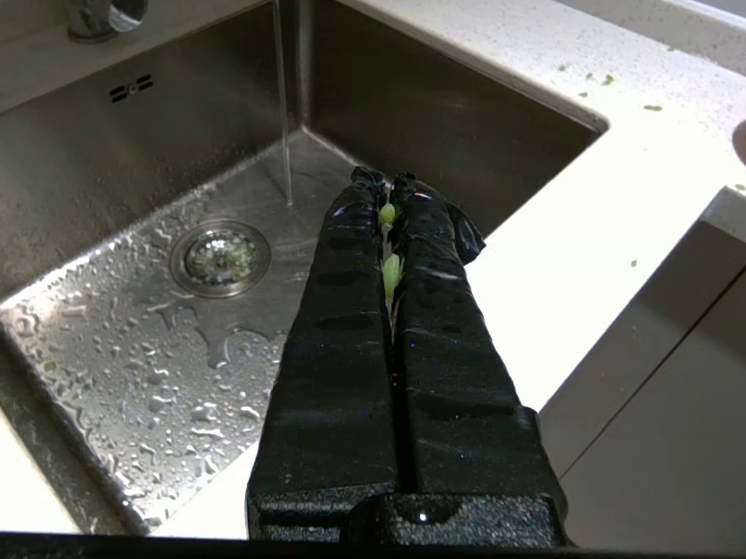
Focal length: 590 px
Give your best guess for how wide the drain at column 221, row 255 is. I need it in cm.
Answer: 11.7
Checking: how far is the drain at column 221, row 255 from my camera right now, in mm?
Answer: 698
